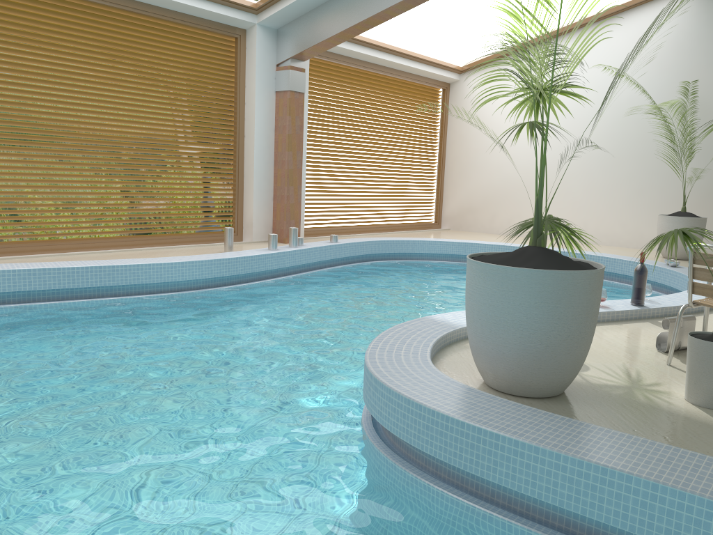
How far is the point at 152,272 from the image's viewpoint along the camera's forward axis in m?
6.20

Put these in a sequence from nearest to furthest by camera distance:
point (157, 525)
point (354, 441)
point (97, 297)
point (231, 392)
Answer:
point (157, 525) < point (354, 441) < point (231, 392) < point (97, 297)

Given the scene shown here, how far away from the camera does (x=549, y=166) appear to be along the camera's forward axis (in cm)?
1151

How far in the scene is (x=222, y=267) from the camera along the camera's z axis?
266 inches

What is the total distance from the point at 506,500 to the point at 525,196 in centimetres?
1004

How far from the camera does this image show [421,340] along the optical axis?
3.65 meters

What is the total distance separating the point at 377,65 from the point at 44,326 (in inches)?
308

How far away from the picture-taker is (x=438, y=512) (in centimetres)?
240

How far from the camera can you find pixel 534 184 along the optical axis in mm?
11733

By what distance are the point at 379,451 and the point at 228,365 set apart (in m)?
1.54

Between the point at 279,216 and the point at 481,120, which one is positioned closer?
the point at 279,216

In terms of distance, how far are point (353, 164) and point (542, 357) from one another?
28.4 feet

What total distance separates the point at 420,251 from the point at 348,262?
4.28ft

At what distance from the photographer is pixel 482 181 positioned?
12444 millimetres

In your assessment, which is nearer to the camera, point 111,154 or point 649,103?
point 111,154

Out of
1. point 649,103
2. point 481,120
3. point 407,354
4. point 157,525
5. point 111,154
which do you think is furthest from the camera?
point 481,120

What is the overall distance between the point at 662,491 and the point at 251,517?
1.43 meters

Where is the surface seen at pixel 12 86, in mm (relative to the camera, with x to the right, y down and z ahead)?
(-3790, -2001, 6811)

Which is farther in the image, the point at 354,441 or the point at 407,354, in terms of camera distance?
the point at 407,354

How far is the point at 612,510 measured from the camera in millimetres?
2106

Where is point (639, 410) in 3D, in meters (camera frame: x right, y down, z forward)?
(1.32, 0.67, 2.87)

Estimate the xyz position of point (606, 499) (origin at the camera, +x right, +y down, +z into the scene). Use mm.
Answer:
(857, 792, 2113)

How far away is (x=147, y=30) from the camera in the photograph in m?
7.92
